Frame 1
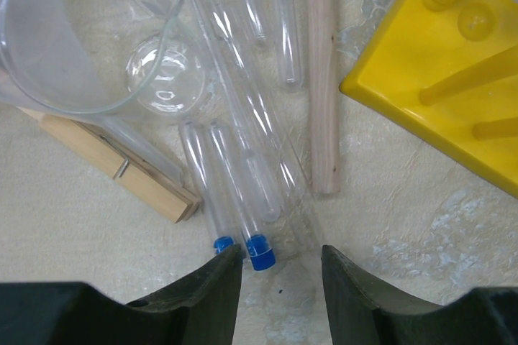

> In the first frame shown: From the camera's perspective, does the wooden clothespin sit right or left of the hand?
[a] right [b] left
b
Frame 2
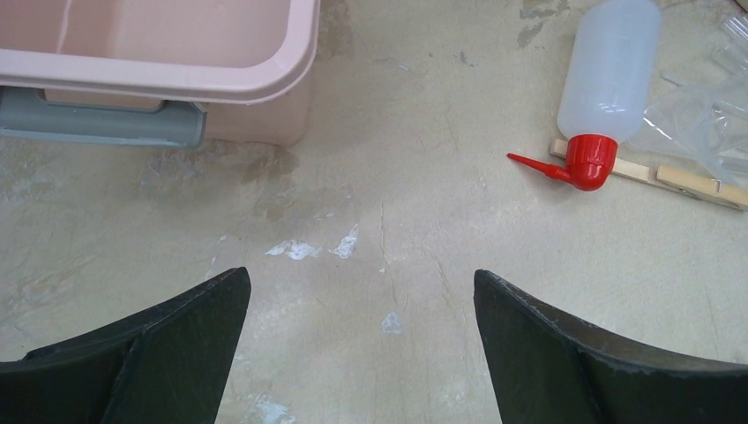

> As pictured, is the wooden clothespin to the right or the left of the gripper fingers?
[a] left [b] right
b
